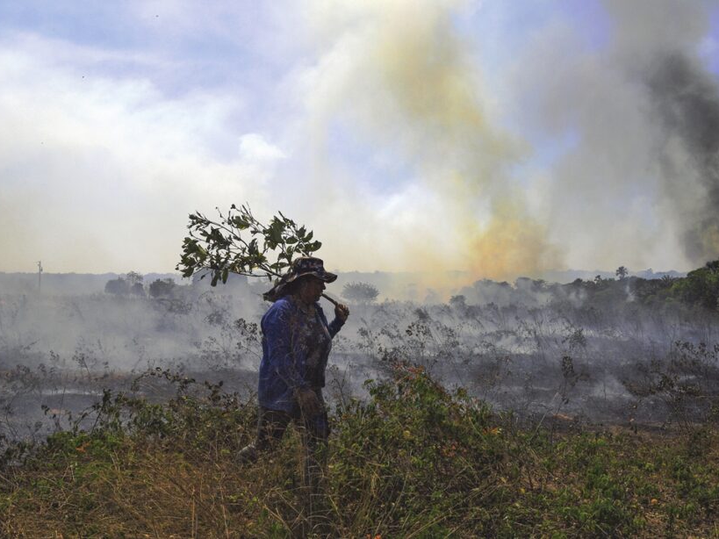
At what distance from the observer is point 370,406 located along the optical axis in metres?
5.06

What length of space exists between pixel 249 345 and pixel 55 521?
1294 centimetres

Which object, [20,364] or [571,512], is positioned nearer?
[571,512]

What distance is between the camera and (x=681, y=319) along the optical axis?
69.7 feet

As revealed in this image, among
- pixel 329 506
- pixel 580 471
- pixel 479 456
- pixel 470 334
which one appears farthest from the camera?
pixel 470 334

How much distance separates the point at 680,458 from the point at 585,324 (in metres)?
17.7

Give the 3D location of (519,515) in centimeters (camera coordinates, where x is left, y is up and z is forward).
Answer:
(-109, -169, 446)

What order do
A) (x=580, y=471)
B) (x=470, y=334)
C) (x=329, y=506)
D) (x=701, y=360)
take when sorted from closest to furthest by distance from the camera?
1. (x=329, y=506)
2. (x=580, y=471)
3. (x=701, y=360)
4. (x=470, y=334)

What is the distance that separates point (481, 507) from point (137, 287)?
33.7 metres

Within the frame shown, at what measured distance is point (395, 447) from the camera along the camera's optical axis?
481 cm

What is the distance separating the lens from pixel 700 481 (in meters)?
5.70

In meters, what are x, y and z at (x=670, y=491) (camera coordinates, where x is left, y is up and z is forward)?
(-2.65, -1.90, 5.62)

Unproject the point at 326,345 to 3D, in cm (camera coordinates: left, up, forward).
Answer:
(26, -58, 487)

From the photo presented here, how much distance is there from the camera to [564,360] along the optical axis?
1179 centimetres

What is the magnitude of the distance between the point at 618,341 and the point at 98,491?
18359mm

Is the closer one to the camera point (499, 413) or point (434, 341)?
point (499, 413)

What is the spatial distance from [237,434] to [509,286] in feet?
113

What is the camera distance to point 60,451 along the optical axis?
557 centimetres

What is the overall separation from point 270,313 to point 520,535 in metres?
2.23

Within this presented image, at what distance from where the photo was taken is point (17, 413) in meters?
11.5

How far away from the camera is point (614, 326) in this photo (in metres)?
22.8

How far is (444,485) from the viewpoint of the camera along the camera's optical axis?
4.66 meters

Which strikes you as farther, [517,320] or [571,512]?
[517,320]
